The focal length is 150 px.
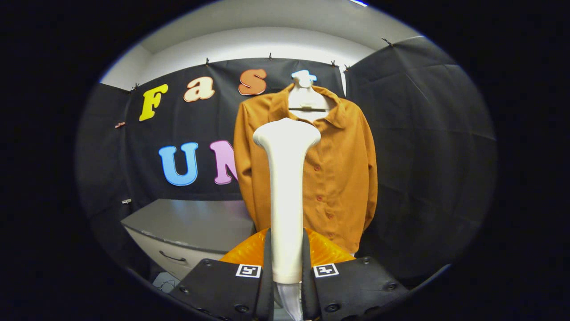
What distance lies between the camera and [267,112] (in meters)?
0.387

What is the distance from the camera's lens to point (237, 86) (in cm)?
81.6

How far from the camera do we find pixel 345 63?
1013 mm

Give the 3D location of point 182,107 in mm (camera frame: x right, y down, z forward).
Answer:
(-716, -462, 716)

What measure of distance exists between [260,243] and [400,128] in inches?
34.36

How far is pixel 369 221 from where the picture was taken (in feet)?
1.701

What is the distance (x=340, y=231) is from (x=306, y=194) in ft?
0.668

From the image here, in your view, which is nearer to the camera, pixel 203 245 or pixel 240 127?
pixel 203 245

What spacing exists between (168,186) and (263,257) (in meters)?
1.062

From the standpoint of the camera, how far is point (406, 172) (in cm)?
58.2

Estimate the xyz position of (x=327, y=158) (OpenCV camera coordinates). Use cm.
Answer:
(11.4, -2.5, 40.8)

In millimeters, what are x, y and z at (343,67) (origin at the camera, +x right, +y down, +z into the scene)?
(545, -1115, 1022)

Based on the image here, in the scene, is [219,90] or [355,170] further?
[219,90]

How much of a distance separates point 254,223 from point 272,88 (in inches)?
38.01

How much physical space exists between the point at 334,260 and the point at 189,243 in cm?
36.0

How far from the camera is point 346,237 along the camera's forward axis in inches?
16.79

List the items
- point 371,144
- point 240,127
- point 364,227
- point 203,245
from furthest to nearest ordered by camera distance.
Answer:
point 364,227
point 371,144
point 240,127
point 203,245

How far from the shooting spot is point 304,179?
40.1 centimetres

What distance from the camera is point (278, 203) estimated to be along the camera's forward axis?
0.130 meters

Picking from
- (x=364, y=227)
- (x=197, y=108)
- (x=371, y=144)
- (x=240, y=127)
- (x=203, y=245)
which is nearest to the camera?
(x=203, y=245)

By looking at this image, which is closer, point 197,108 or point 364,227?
point 364,227

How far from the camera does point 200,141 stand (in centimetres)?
80.6

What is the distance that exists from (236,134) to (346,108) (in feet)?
1.190
